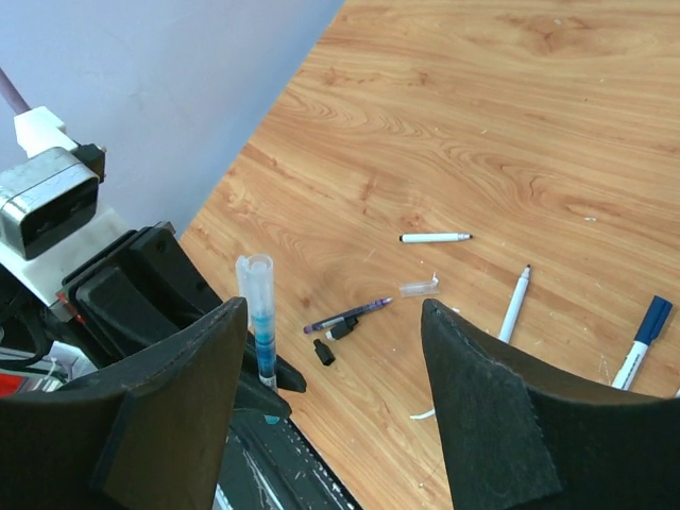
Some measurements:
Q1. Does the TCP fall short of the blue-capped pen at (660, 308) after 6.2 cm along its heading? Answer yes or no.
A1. Yes.

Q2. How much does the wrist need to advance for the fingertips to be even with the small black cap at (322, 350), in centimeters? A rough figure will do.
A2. 14

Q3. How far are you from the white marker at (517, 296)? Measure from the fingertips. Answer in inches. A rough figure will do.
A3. 12

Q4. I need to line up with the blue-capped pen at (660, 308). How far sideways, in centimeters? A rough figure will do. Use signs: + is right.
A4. +26

